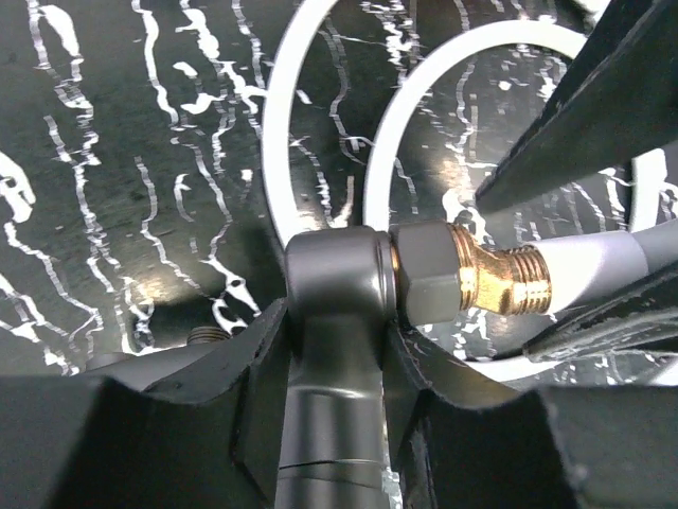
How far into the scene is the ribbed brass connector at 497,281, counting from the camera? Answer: approximately 11.3 cm
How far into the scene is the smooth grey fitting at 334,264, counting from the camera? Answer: approximately 10.6 cm
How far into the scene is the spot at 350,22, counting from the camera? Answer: approximately 25.6 cm
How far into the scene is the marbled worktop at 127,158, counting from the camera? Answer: approximately 23.2 cm
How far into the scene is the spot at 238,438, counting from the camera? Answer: approximately 7.1 cm
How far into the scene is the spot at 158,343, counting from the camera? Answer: approximately 24.3 cm
